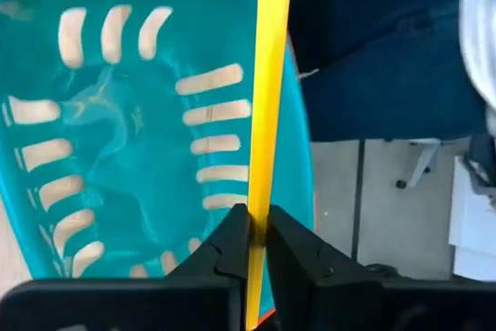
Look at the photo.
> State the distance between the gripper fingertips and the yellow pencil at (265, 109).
around 44mm
